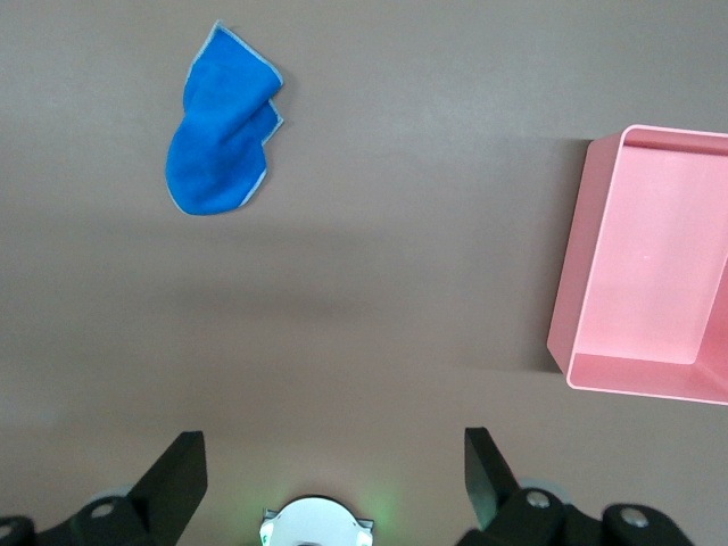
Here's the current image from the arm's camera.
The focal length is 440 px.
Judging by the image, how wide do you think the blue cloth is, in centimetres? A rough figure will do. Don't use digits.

eleven centimetres

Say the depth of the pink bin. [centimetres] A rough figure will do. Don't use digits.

fifty-nine centimetres

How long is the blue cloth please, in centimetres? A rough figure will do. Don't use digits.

twenty-three centimetres

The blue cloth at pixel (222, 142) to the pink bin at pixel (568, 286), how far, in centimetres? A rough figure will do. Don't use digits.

forty-nine centimetres

